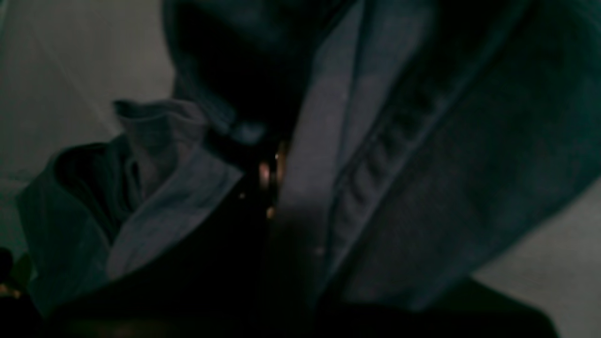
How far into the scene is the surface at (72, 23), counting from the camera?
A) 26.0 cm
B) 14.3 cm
A)
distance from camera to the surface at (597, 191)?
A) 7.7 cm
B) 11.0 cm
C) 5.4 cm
B)
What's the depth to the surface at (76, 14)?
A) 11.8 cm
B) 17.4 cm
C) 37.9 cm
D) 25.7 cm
D)
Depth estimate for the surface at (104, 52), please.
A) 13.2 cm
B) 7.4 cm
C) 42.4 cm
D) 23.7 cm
D)
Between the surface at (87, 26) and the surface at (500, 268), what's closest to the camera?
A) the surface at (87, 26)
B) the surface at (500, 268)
B)
